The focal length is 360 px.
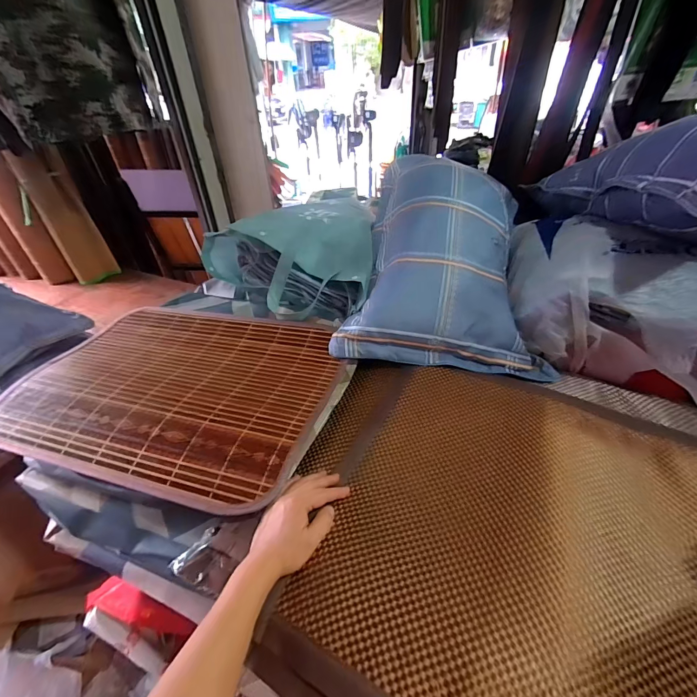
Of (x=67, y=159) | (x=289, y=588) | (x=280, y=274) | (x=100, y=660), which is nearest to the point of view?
(x=289, y=588)

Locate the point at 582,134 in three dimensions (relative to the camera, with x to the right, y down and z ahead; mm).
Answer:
(594, -544, 901)

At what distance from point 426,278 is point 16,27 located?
1276 millimetres

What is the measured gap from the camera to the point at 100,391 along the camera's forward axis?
642 mm

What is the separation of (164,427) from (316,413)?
23.8 cm

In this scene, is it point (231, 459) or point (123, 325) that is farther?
point (123, 325)

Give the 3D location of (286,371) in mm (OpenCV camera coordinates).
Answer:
(-117, 43, 665)

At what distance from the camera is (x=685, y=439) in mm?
535

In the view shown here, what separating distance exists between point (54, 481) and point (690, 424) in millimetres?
1063

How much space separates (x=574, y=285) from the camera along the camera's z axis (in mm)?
580

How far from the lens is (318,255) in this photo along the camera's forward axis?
787 millimetres

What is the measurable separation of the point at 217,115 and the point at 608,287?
1.145 metres

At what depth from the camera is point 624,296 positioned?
55.2 cm

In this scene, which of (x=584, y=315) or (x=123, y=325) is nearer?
(x=584, y=315)

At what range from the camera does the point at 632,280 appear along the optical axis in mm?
553

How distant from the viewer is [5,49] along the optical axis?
909mm

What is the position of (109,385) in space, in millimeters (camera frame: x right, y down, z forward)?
(-439, 69, 653)

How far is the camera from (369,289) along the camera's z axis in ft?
2.406

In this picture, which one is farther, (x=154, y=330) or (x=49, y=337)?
(x=49, y=337)

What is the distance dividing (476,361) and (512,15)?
0.796 metres

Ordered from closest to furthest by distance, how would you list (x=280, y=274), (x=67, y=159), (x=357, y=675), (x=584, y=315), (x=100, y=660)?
1. (x=357, y=675)
2. (x=584, y=315)
3. (x=280, y=274)
4. (x=100, y=660)
5. (x=67, y=159)

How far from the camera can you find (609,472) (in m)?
0.491

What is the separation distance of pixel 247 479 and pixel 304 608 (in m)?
0.168
